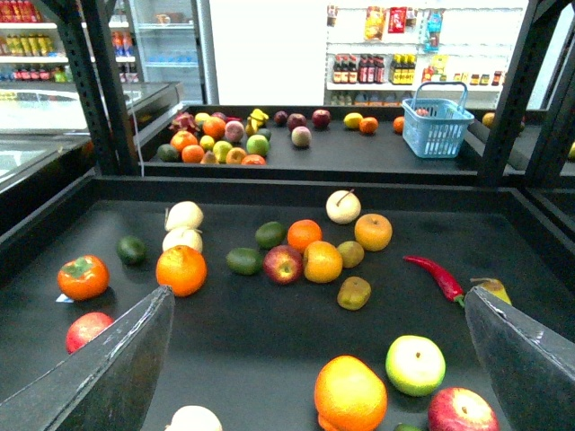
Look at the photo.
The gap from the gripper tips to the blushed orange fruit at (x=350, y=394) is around 16 inches.
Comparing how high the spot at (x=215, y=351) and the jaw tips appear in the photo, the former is lower.
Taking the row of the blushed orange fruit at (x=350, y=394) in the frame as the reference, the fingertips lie above it.
